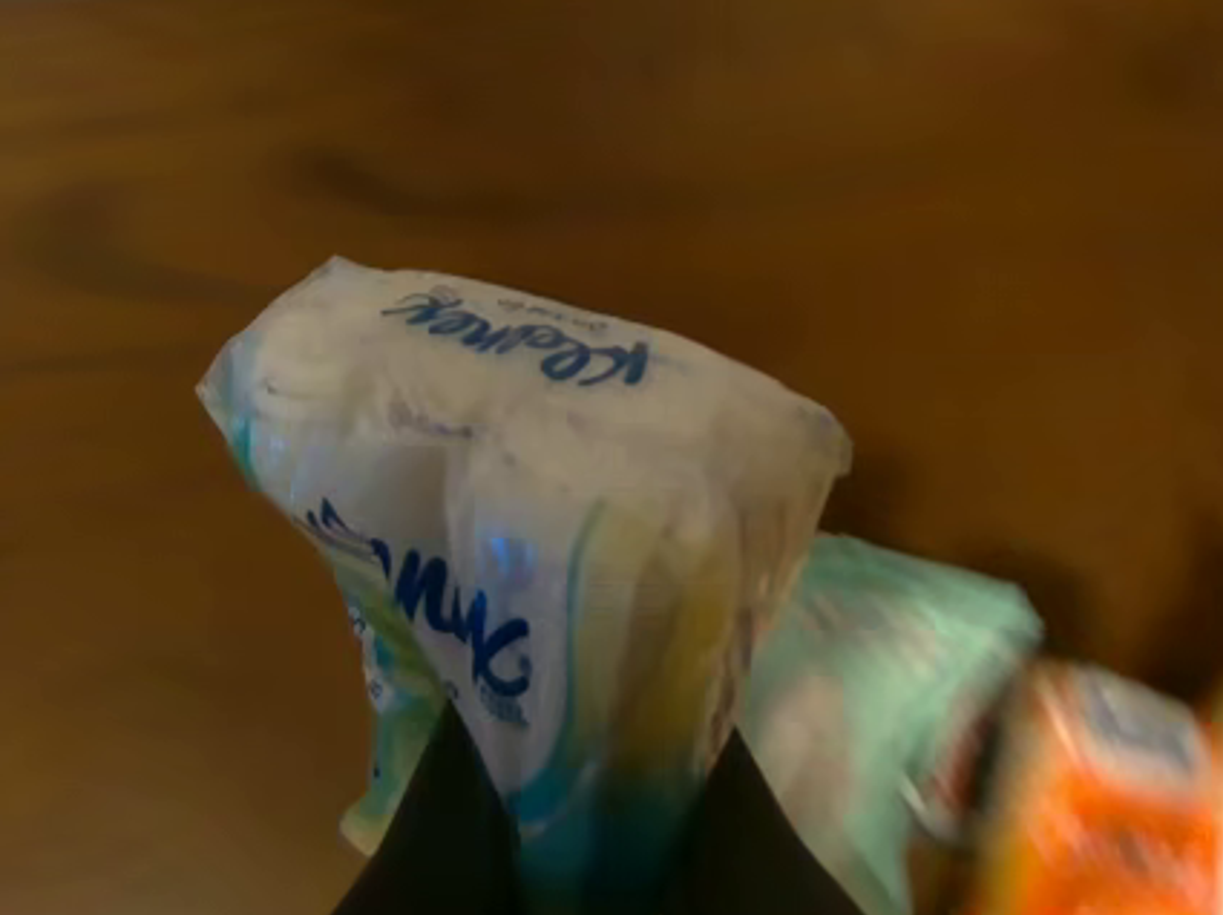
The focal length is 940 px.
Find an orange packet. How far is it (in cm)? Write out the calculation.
Pixel: (1100, 838)
Edges: (992, 796), (1222, 803)
Size in pixels = √((1222 − 992)² + (803 − 796)²) = 230 px
Actual size ≈ 5.7 cm
Depth = focal length × actual size ÷ size in pixels = 940 × 5.7 ÷ 230 = 23.3 cm
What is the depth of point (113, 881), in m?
0.24
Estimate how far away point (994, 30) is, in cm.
35.8
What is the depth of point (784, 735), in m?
0.24
